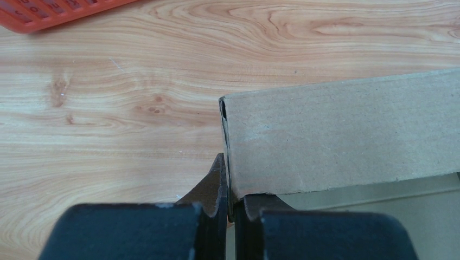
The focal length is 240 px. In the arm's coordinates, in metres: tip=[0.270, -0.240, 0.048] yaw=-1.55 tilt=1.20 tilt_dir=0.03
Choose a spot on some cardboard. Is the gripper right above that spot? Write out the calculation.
Cardboard: pixel (321, 136)
Where the gripper would land: (231, 159)
Gap right in the image ≈ 0.041 m
Gap up in the image ≈ 0.002 m
Image right, in the arm's axes = (cos(yaw), sin(yaw)) = (cos(-1.55), sin(-1.55)) = (0.021, -1.000)
Image up, in the arm's axes = (-sin(yaw), cos(yaw)) = (1.000, 0.021)
Move = gap right × image right + gap up × image up = 0.041 × (0.021, -1.000) + 0.002 × (1.000, 0.021) = (0.003, -0.041) m
Target = tip + move = (0.270, -0.240) + (0.003, -0.041) = (0.273, -0.281) m
Distance to move = √(0.003² + (-0.041)²) = 0.041 m
Lined up (within 0.02 m)? 0.041 ≥ 0.02, so no
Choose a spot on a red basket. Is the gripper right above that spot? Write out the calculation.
Red basket: pixel (29, 15)
Where the gripper would land: (231, 159)
Gap right in the image ≈ -0.172 m
Gap up in the image ≈ 0.122 m
Image right, in the arm's axes = (cos(yaw), sin(yaw)) = (cos(-1.55), sin(-1.55)) = (0.021, -1.000)
Image up, in the arm's axes = (-sin(yaw), cos(yaw)) = (1.000, 0.021)
Move = gap right × image right + gap up × image up = -0.172 × (0.021, -1.000) + 0.122 × (1.000, 0.021) = (0.118, 0.175) m
Target = tip + move = (0.270, -0.240) + (0.118, 0.175) = (0.388, -0.065) m
Distance to move = √(0.118² + 0.175²) = 0.211 m
Lined up (within 0.02 m)? 0.211 ≥ 0.02, so no
